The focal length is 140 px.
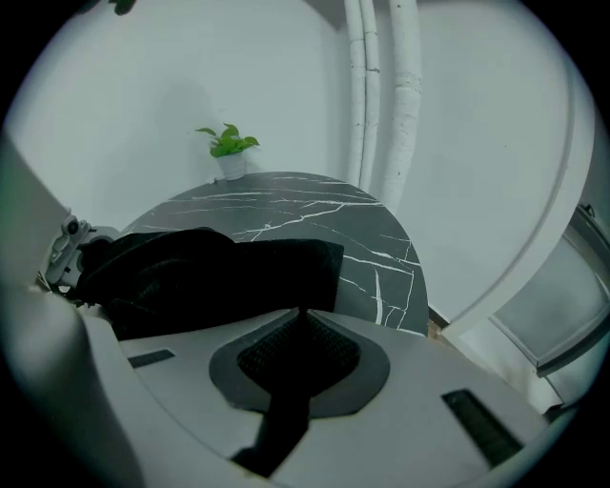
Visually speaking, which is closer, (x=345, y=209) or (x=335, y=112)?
(x=345, y=209)

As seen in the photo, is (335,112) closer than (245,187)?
No

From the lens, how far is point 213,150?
1.457 ft

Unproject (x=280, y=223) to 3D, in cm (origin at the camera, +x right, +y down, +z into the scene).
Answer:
(-3.8, -3.0, 23.0)

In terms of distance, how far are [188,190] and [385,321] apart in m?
0.750

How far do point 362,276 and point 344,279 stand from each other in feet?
0.064

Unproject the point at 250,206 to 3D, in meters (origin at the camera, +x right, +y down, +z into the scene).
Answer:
(-0.116, -0.077, 0.294)

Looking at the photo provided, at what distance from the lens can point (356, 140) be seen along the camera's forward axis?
0.464 metres

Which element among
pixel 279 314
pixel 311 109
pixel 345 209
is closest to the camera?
pixel 279 314

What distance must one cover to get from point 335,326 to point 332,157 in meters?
0.928

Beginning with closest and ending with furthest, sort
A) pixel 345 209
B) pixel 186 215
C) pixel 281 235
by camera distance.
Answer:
pixel 281 235 → pixel 345 209 → pixel 186 215

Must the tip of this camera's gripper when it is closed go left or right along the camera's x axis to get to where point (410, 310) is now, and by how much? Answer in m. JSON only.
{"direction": "right", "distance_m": 0.102}

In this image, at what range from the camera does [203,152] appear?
46.1cm

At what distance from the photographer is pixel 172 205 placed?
37.6cm

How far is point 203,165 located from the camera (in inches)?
19.25

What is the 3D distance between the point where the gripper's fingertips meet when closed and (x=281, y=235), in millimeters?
118

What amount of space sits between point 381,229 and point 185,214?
0.427 metres

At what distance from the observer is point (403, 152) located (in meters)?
0.351

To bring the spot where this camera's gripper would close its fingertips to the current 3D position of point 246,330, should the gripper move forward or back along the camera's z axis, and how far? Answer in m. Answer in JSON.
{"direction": "back", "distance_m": 0.034}

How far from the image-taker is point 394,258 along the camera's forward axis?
0.506 ft

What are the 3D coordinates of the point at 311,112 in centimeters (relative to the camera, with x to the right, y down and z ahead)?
(3.6, -65.8, 58.8)

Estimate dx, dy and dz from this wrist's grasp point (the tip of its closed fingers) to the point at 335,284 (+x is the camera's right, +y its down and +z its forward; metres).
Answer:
(0.038, -0.012, 0.028)

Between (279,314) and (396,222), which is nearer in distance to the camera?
(279,314)

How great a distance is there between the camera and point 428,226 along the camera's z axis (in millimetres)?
511

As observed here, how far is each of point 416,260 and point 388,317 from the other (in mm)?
90

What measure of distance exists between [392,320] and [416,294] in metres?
0.040

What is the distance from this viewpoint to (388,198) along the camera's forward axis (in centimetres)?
46.1
